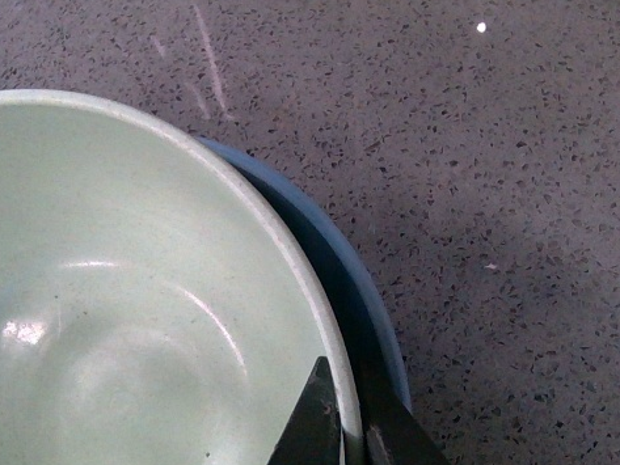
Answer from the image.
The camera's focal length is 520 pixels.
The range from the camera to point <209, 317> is 13.6 cm.
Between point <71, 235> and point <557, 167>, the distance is 16.6 cm.
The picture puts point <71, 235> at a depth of 13.4 cm.
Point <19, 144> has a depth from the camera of 10.9 cm.
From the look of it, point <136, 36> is 23.9 cm from the camera.
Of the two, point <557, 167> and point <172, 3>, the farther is point <172, 3>.
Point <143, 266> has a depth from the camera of 13.7 cm.
